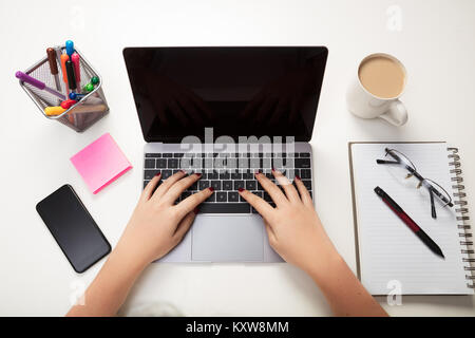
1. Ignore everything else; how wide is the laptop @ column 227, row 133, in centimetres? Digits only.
26.1
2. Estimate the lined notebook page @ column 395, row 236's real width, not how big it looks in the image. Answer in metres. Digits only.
0.157
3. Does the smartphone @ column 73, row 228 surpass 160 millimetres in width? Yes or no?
No
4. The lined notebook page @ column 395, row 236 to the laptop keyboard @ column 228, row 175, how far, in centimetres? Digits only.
28.1
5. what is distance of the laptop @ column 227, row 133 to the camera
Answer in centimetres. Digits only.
61.0
